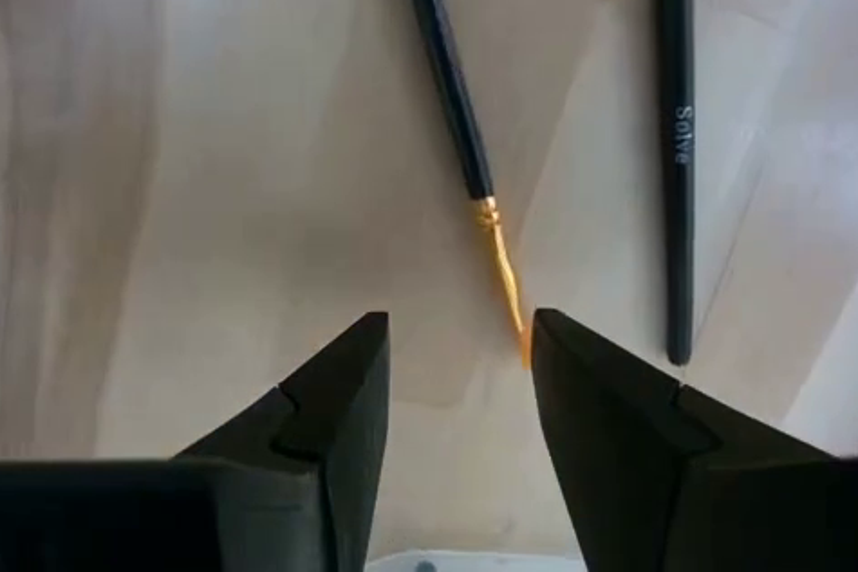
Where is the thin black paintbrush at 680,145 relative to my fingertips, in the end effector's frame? 0.044 metres right; 0.033 metres up; 0.027 metres forward
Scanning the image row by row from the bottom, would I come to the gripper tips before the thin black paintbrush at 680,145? yes
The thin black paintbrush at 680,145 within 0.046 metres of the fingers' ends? no
